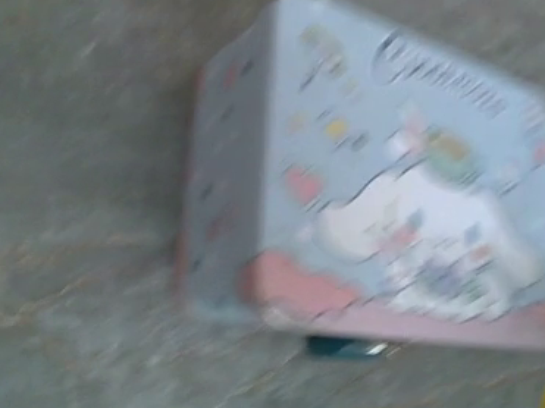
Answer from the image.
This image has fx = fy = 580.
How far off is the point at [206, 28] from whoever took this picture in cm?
28.5 cm
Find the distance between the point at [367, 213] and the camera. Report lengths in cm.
22.2 cm
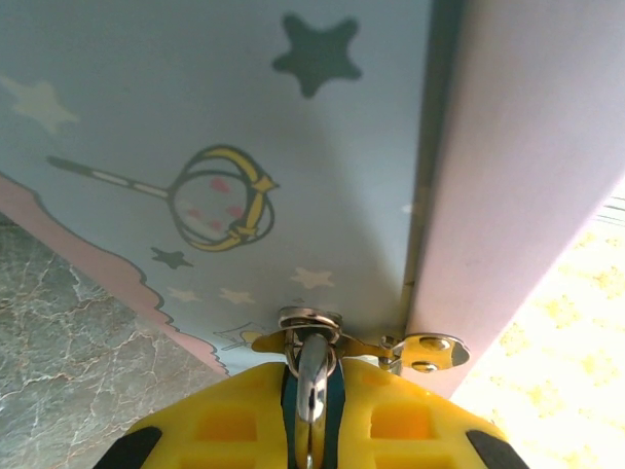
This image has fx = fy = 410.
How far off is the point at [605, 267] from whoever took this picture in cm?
67.1 cm
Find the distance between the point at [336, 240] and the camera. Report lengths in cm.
6.4 cm
